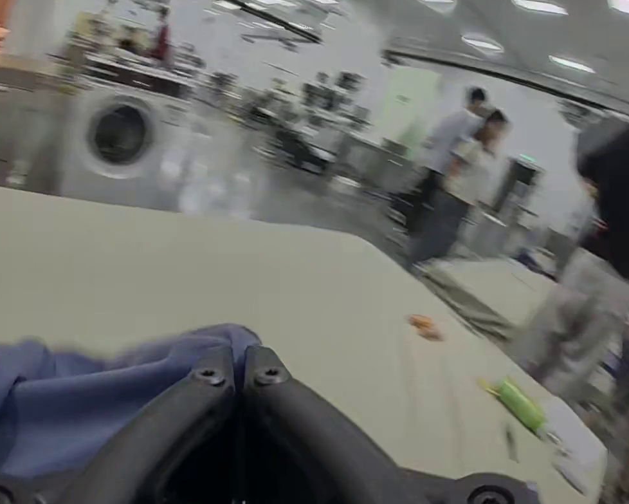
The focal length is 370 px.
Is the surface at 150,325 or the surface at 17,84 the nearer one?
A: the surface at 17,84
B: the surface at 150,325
B
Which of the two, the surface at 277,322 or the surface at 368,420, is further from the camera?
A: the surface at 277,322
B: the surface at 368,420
A
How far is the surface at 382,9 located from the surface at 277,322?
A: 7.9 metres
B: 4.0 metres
A
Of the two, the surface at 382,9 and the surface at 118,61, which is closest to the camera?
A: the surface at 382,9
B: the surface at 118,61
B
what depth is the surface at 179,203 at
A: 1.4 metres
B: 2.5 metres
B
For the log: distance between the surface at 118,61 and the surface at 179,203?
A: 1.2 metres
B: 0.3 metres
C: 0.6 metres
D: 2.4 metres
A
